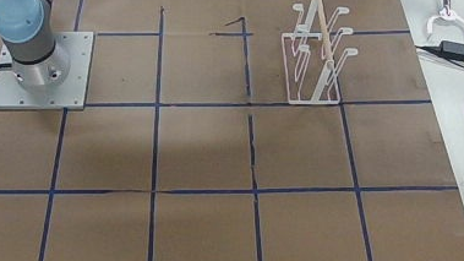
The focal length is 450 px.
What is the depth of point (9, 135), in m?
1.143
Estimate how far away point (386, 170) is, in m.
1.084
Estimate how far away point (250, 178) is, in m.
1.078
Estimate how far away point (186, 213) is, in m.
1.035
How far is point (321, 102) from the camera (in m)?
1.175
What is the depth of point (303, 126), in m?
1.146
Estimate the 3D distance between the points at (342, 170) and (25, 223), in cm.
75.0
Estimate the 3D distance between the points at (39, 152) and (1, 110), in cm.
17.2
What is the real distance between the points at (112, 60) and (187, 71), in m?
0.215
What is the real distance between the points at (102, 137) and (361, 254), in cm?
66.6
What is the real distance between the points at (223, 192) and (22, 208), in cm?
46.7
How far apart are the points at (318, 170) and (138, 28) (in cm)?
64.4
